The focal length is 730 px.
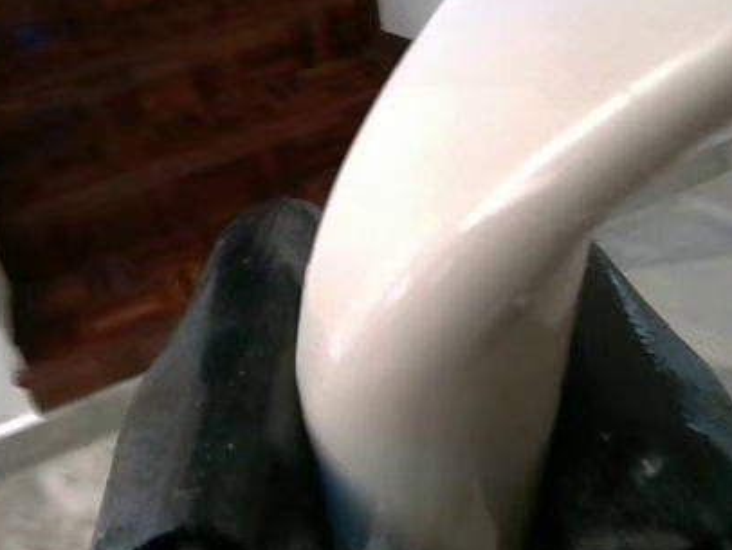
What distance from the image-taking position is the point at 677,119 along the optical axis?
66 mm

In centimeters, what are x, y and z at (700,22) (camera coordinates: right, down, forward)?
(2.7, -2.1, 6.0)

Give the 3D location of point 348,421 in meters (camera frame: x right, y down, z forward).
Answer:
(-0.002, 0.011, 0.059)

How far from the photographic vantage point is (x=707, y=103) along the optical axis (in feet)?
0.212

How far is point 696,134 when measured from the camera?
0.226 ft

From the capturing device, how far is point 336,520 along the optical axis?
64 mm

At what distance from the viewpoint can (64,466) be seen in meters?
1.141

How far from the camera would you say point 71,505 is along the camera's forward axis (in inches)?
42.17

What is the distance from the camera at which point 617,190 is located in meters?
0.071

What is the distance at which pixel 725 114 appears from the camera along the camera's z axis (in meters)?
0.067

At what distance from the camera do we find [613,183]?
0.070m
